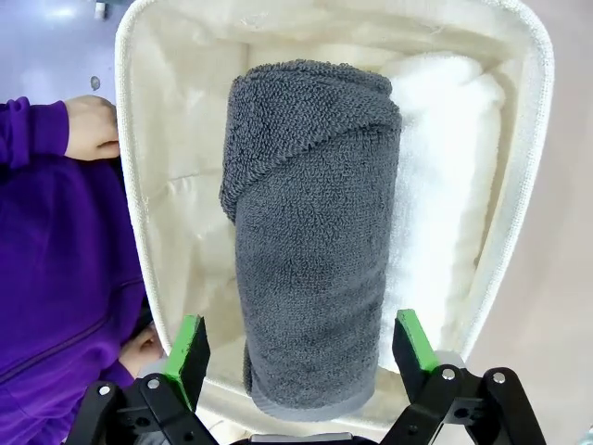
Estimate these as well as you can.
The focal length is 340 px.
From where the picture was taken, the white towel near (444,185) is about 162 mm away.
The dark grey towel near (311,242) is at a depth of 141 mm.
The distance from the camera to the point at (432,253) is 171 mm.
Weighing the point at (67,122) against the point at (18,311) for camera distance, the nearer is the point at (18,311).
